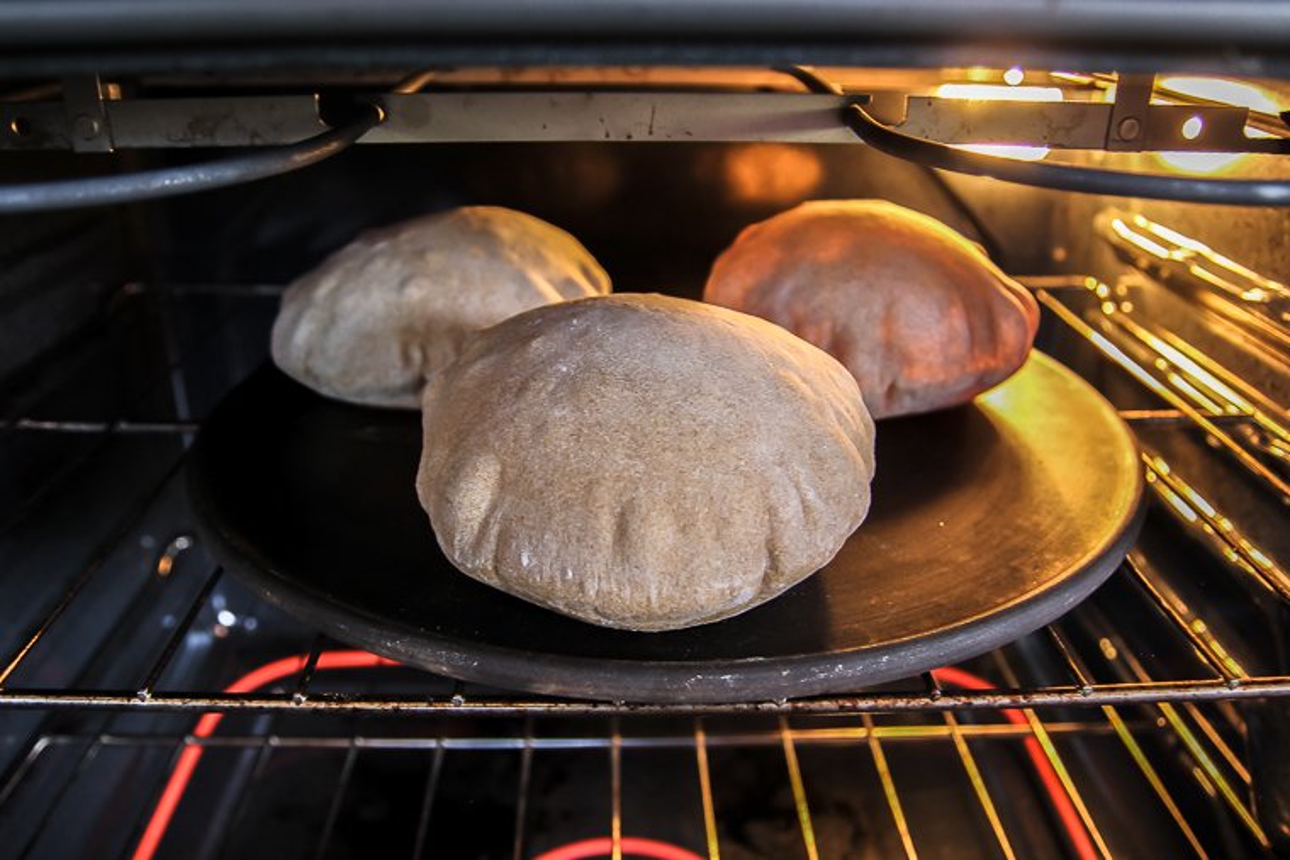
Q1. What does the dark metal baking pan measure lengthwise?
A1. 34.0 cm

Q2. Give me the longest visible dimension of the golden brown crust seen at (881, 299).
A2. 13.6 cm

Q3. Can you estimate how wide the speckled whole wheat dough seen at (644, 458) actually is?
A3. 15.5 cm

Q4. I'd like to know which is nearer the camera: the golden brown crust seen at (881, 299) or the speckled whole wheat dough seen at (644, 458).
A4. The speckled whole wheat dough

